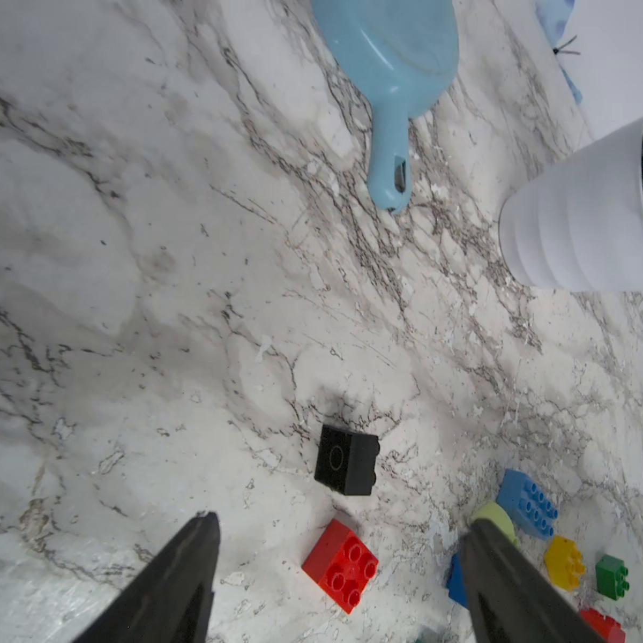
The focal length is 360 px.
[INFO] lateral correction for the blue brick near (523, 501): 163 millimetres right.
[INFO] the blue brick near (523, 501) distance along gripper axis: 155 millimetres.
